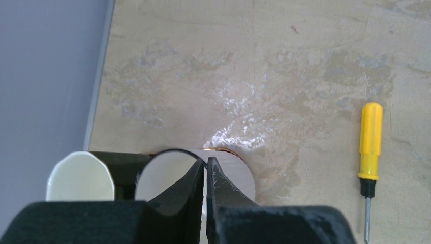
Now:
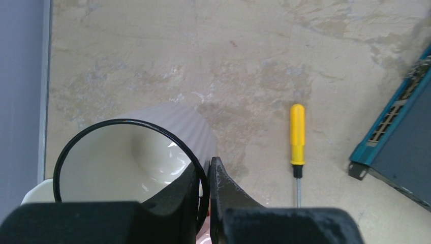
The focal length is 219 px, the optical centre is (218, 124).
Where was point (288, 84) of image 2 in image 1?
[361, 78]
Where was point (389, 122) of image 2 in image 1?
out of view
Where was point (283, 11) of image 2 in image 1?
out of view
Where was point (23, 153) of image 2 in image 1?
[72, 133]
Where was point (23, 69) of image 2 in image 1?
[83, 53]
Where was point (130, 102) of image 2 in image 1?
[175, 90]
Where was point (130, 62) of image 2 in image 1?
[180, 48]
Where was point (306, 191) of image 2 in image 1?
[378, 217]
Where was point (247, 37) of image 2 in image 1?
[311, 22]
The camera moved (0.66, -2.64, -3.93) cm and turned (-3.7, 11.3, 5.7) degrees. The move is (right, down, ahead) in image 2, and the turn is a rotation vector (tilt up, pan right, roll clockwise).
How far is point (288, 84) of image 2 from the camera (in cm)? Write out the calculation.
Match in image 1: (361, 78)
Lens distortion: small
With the camera's turn undone = (361, 78) rotated by (3.7, -11.3, -5.7) degrees = (302, 57)
Parallax in y = 57 - 84 = -27 px
Pixels from centre = 57 - 124 = -67 px
Depth = (focal length * move down - pixels from centre * move ahead) / parallax = (219 * (-2.64) - (-67) * (-3.93)) / (-27) = (-578.16 - 263.31) / (-27) = -841.47 / (-27) = 31.2 cm
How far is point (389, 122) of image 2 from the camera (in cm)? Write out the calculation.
Match in image 1: out of view, so can't triangulate
Estimated depth ~ 27.0 cm
